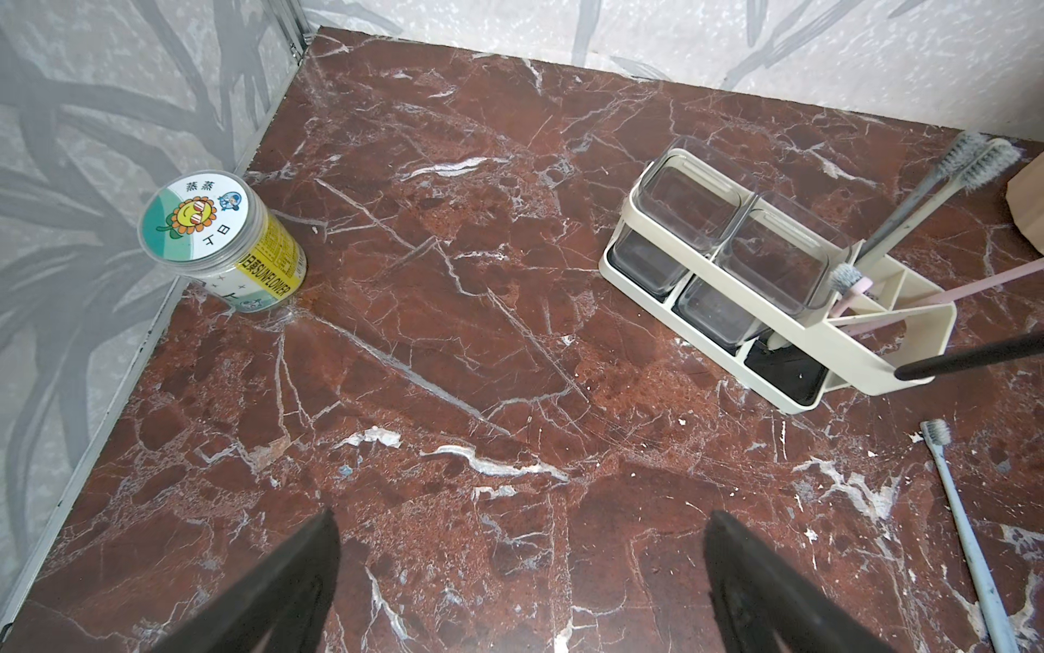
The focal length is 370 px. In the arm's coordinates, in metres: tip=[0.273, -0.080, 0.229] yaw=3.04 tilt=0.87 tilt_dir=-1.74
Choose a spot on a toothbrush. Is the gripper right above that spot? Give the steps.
Toothbrush: at (933, 429)
Where the gripper would land: (499, 502)
Gap right in the picture ≈ 0.390 m
Gap up in the picture ≈ 0.053 m
Picture right, in the arm's axes = (cos(yaw), sin(yaw)) = (cos(3.04), sin(3.04)) = (-0.995, 0.101)
Picture up, in the arm's axes = (-sin(yaw), cos(yaw)) = (-0.101, -0.995)
Move = gap right * picture right + gap up * picture up = 0.390 * (-0.995, 0.101) + 0.053 * (-0.101, -0.995) = (-0.393, -0.013) m
New position = tip + move = (0.273, -0.080) + (-0.393, -0.013) = (-0.120, -0.093) m
Distance to move = sqrt((-0.393)^2 + (-0.013)^2) = 0.393 m
Lined up (within 0.02 m)? 0.393 >= 0.02, so no
